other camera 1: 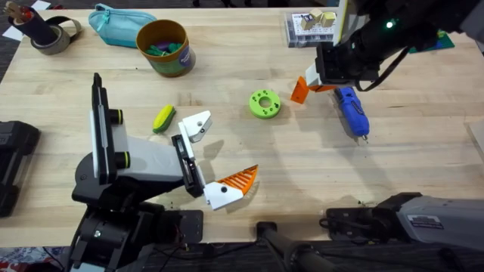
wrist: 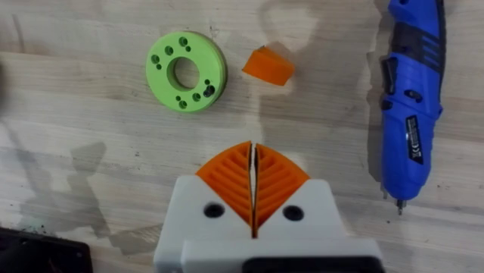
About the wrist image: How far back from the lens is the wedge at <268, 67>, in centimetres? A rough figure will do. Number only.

23

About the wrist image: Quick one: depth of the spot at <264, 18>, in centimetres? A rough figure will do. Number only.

29

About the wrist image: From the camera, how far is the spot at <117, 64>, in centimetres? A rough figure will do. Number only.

33

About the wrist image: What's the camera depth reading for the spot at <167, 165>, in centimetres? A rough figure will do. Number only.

37

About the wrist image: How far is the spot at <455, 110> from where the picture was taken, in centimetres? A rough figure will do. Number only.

30

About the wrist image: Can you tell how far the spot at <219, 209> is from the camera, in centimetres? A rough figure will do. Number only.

12

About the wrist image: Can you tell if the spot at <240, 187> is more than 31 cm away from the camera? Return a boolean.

False

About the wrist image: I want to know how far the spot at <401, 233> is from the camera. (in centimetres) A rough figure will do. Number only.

36

